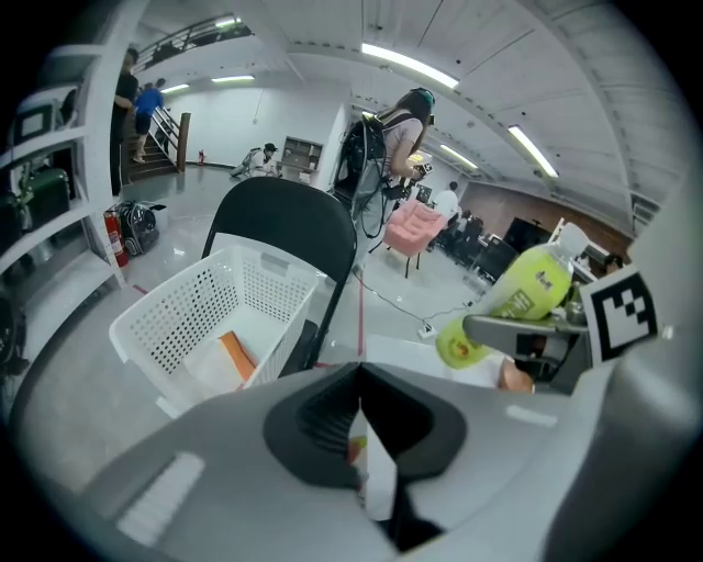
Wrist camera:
Along the viewing direction, how far away is the surface at <480, 261>? A rough figure will do.
Answer:
2.4 m
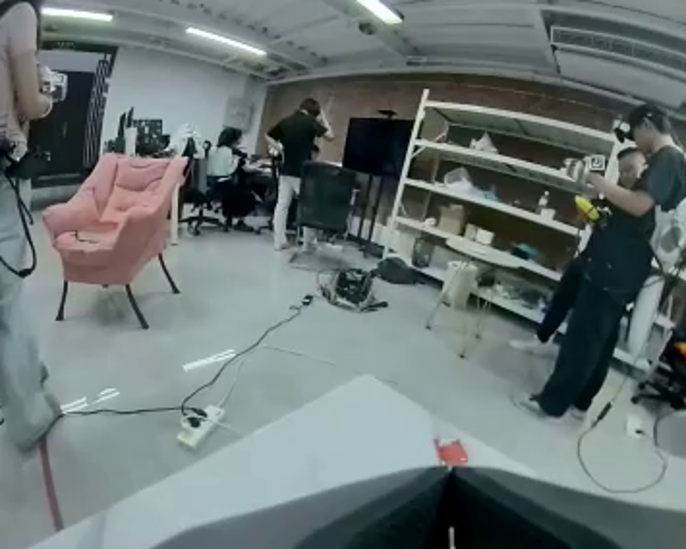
Along the viewing direction, how far away is the surface at <586, 142>? A rough figure will do.
Answer:
1.9 m
